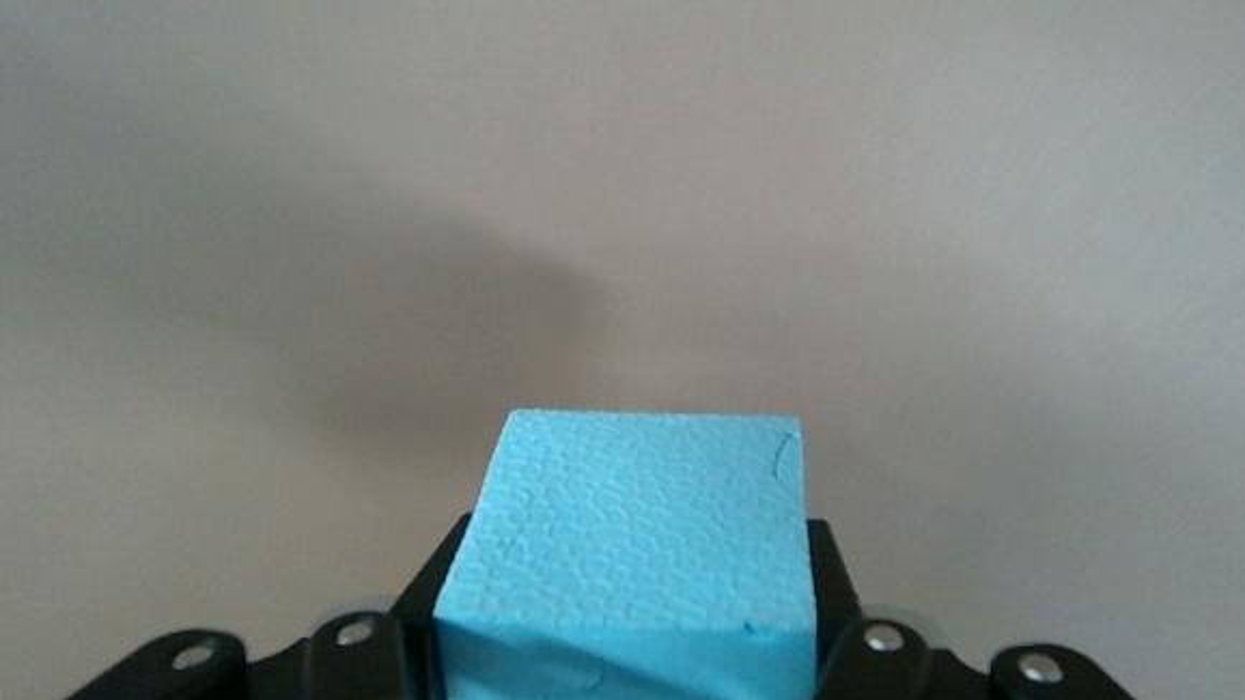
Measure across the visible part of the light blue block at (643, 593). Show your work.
Real size ≈ 5.6 cm
Endpoints: (440, 593), (813, 593)
Size in pixels = 813 - 440 = 373 px
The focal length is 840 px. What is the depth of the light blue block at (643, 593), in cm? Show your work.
Distance from the camera = focal length · real size / size in pixels = 840 · 5.6 / 373 = 12.6 cm
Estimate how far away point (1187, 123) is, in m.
0.254
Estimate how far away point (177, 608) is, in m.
0.269
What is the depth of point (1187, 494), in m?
0.284
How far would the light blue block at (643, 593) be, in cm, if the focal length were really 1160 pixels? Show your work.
Distance from the camera = focal length · real size / size in pixels = 1160 · 5.6 / 373 = 17.4 cm
